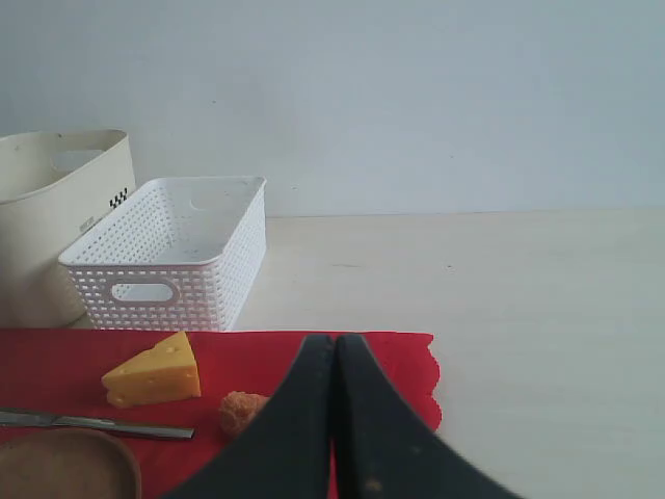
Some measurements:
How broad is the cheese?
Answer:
1.6 inches
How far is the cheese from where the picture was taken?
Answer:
15.4 inches
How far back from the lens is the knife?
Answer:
15.4 inches
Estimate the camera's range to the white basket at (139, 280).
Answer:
17.3 inches
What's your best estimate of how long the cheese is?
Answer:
2.7 inches
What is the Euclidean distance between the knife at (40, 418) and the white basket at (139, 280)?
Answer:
4.9 inches
